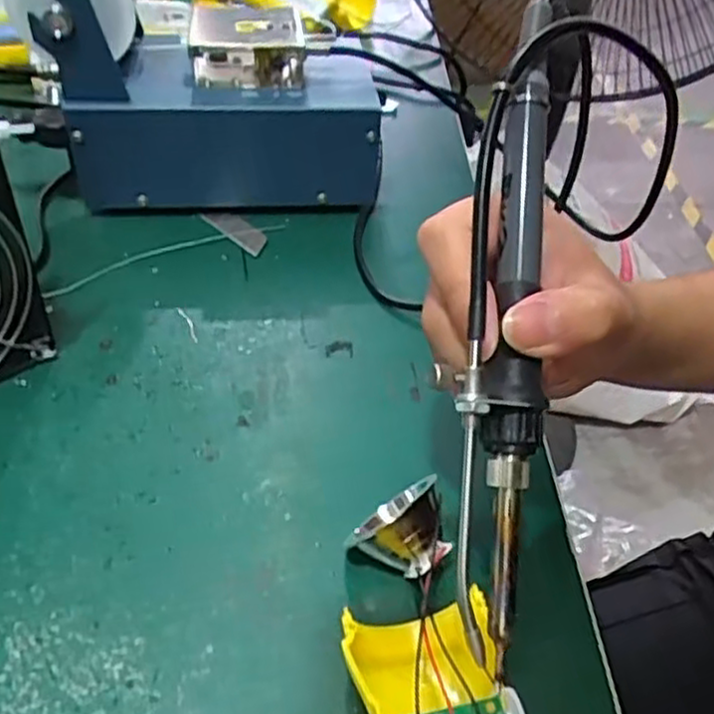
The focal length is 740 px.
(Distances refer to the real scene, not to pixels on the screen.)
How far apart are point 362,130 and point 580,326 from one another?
271 millimetres

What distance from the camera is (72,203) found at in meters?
0.464

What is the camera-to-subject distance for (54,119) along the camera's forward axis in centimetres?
41.9

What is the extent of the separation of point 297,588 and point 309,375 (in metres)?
0.117

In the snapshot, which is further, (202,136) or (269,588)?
(202,136)

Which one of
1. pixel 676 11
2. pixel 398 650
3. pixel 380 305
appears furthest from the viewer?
pixel 676 11

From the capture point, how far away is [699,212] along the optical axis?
1.721 metres

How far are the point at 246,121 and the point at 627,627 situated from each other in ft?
1.249

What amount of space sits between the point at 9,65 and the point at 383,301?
34.6 cm

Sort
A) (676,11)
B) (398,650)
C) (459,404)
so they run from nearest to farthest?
1. (459,404)
2. (398,650)
3. (676,11)

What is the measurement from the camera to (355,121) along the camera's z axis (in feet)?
1.439

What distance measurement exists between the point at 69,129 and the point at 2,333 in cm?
14.0

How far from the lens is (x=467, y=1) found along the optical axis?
65.8 cm

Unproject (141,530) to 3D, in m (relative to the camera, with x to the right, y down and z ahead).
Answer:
(-0.086, 0.069, 0.299)

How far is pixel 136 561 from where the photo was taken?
11.39 inches

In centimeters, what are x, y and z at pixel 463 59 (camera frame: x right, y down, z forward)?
(10.2, -28.4, 70.8)

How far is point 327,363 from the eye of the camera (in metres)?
0.377

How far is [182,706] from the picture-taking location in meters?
0.251

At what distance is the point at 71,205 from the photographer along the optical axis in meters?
0.463

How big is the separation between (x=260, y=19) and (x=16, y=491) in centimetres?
29.8

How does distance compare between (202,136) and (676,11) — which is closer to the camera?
(202,136)

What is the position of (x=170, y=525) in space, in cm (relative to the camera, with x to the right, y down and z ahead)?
(-7.5, 6.8, 30.1)

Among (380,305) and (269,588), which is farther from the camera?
(380,305)
